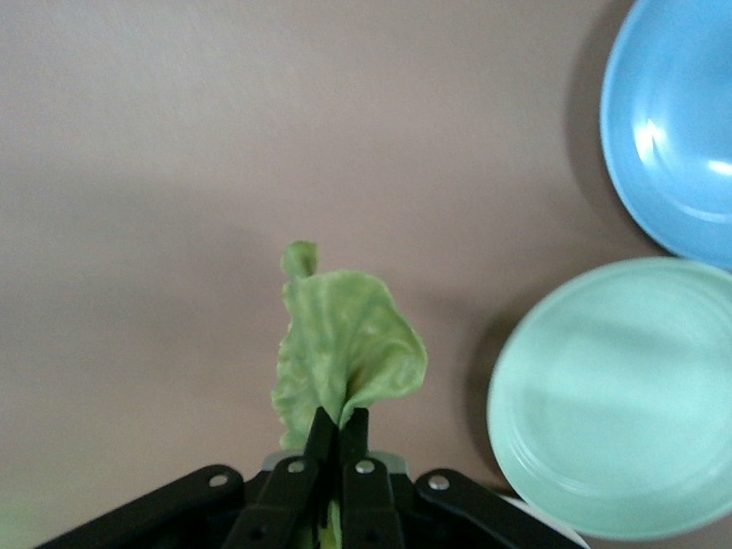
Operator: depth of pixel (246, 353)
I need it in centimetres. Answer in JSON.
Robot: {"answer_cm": 31.4}
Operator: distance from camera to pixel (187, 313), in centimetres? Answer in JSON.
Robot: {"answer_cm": 30.9}
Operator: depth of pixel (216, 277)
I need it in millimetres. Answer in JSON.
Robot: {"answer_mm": 303}
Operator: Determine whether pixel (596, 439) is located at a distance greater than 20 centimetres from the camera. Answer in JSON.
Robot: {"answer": true}
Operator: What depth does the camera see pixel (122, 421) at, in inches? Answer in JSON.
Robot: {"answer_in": 13.0}
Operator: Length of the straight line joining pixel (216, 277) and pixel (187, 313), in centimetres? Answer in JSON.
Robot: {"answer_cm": 3.5}
